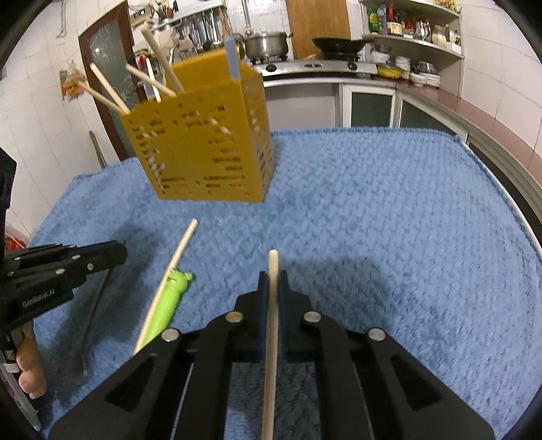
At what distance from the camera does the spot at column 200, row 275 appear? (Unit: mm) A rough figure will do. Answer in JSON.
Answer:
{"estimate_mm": 167}
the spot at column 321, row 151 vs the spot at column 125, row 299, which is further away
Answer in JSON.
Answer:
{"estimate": "spot at column 321, row 151"}
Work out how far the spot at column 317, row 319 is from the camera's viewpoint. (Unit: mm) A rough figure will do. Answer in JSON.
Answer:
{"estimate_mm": 74}
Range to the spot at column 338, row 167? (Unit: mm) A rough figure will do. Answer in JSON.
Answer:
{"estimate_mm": 251}
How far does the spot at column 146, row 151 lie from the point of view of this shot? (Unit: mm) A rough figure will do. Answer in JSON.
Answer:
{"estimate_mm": 199}
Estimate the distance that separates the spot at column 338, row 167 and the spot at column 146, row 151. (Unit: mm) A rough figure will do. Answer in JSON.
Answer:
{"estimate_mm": 235}
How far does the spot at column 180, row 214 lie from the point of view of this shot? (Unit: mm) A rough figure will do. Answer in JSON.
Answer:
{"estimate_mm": 226}
